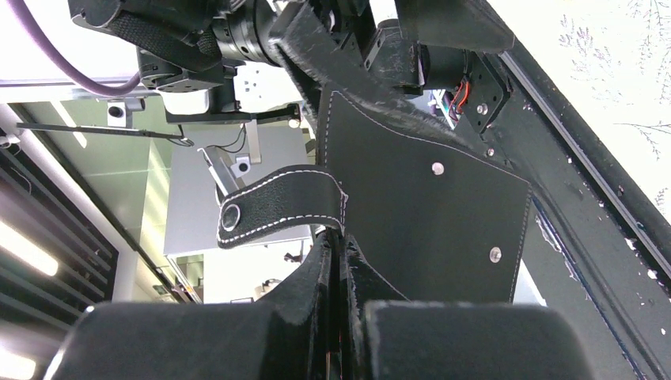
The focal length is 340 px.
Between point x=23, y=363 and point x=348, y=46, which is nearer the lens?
That's point x=348, y=46.
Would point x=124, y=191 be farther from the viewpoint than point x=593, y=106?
yes
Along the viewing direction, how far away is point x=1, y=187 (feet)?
The depth is 8.8 feet.
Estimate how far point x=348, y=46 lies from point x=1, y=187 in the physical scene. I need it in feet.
Around 11.9 feet, point to point.
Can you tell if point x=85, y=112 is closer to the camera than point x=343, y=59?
no
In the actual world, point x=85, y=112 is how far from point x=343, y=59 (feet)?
It's about 11.7 feet.
